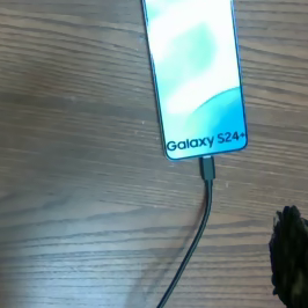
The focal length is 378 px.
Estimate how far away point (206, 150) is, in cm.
33.5
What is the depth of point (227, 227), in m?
0.353
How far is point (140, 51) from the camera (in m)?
0.332
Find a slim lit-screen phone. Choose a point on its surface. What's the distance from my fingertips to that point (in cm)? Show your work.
Where the fingertips would meet: at (96, 233), depth ~ 9.5 cm
Slim lit-screen phone: at (192, 65), depth ~ 32.6 cm
Forward = object depth - fingertip depth = 32.6 - 9.5 = 23.1 cm
Right of the fingertips ~ 8.1 cm
Down from the fingertips ~ -6.4 cm
Straight-line distance = sqrt(forward**2 + right**2 + down**2) = sqrt(23.1**2 + 8.1**2 + (-6.4)**2) = 25.3 cm
